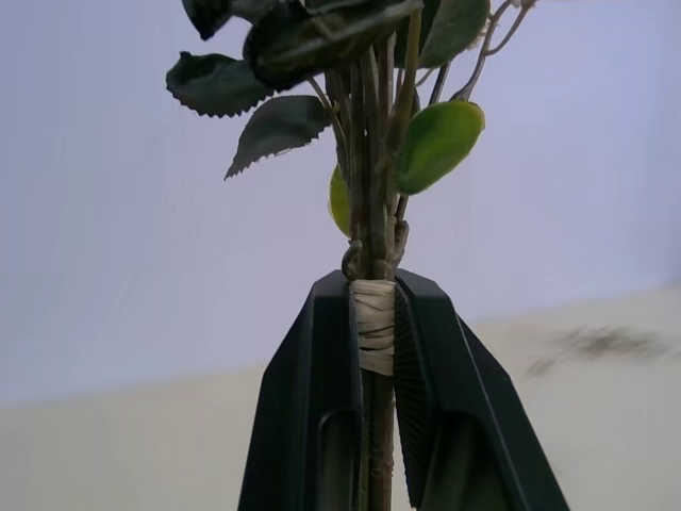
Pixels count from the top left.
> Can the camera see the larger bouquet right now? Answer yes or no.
yes
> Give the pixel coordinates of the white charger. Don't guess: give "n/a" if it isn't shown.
n/a
